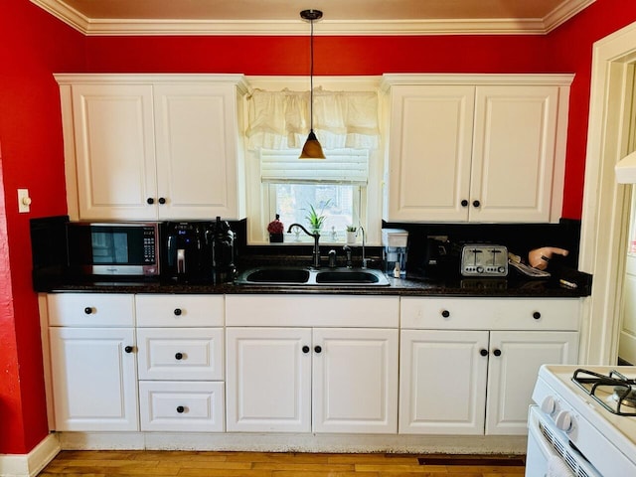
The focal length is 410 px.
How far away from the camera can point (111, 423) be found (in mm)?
2189

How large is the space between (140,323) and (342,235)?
1.36m

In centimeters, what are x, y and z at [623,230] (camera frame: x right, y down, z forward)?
(151, -4, 202)

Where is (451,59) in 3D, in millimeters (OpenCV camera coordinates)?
(824, -1106, 2518)

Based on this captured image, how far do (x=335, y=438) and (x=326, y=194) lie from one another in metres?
1.50

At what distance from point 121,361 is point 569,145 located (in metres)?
2.66

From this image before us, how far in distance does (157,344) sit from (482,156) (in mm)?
2023

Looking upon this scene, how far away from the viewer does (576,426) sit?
3.72 feet

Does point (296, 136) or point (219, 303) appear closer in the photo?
point (219, 303)

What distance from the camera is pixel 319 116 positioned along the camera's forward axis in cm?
254

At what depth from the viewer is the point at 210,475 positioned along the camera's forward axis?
2.08 m

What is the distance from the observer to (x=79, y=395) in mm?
2174

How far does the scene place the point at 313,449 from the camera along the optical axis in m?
2.25

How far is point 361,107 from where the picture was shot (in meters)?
2.52

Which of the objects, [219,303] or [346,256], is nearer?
[219,303]

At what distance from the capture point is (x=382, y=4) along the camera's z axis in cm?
223

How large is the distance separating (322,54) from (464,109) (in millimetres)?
939

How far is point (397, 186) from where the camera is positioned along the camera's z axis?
7.57 ft

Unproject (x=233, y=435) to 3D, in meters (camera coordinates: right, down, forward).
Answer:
(-0.47, 1.08, 2.25)

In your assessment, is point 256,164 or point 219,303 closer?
point 219,303

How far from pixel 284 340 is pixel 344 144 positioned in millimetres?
1251
